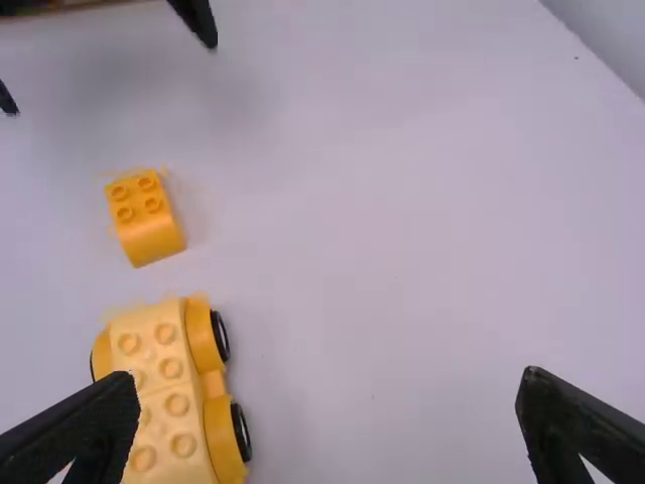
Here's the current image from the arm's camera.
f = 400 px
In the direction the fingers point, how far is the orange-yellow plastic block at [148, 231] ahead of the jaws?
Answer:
5.4 inches from the fingertips.
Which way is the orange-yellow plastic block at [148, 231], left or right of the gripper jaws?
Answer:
Left.
